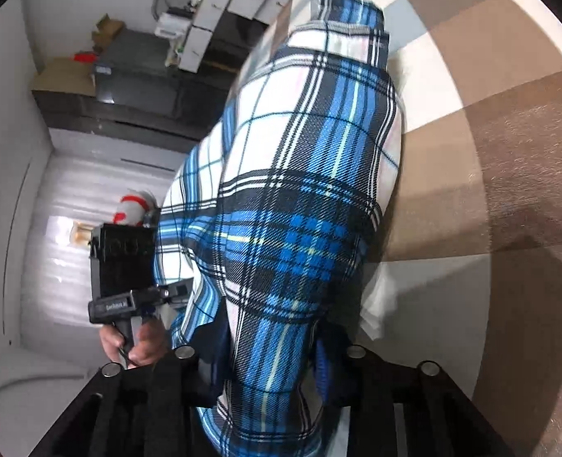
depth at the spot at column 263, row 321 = 9.4 cm
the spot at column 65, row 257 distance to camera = 232.0 cm
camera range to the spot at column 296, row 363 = 9.4 cm
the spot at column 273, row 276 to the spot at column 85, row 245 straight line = 344.2 cm
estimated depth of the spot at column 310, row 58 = 10.3 cm
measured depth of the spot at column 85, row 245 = 249.0 cm
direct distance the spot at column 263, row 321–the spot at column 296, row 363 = 2.4 cm
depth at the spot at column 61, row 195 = 229.9 cm
